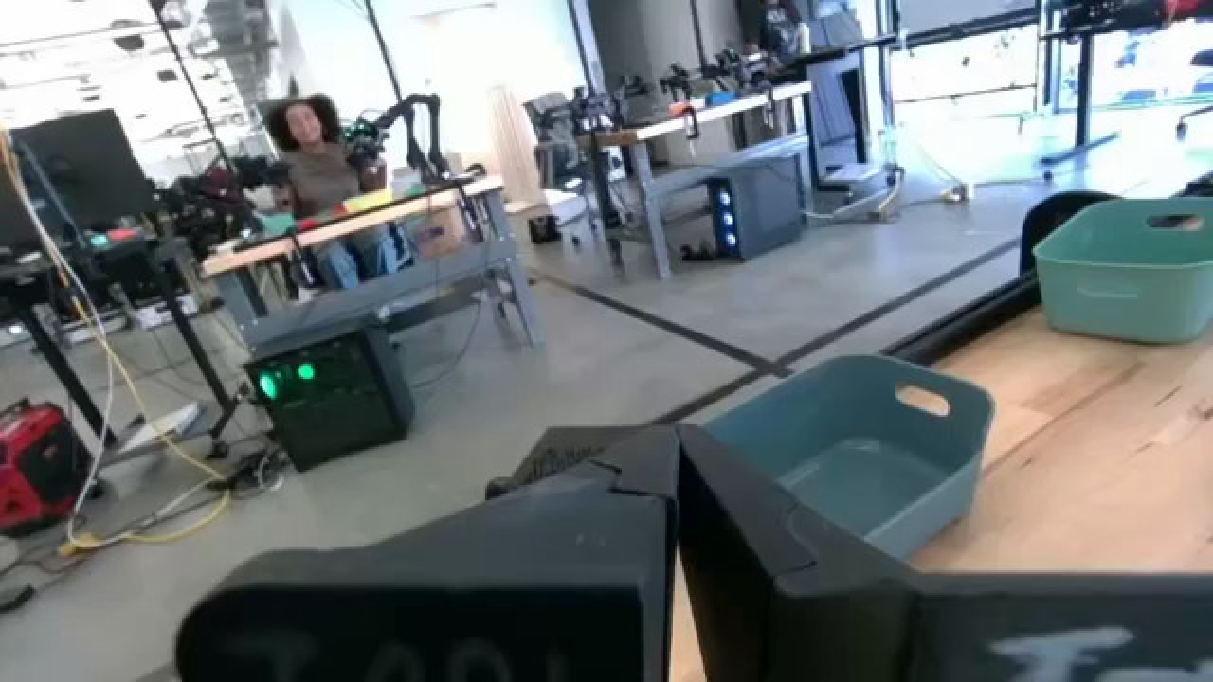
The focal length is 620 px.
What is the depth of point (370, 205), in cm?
262.9
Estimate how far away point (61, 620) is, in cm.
186.1
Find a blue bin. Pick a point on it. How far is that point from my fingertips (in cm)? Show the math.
Where the fingertips would meet: pixel (669, 454), depth ≈ 11.0 cm
Blue bin: pixel (874, 461), depth ≈ 36.2 cm
Forward = object depth − fingertip depth = 36.2 − 11.0 = 25.2 cm
Right of the fingertips ≈ 14.5 cm
Down from the fingertips ≈ 4.8 cm
Straight-line distance = √(forward² + right² + down²) = √(25.2² + 14.5² + 4.8²) = 29.5 cm
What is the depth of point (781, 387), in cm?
35.9
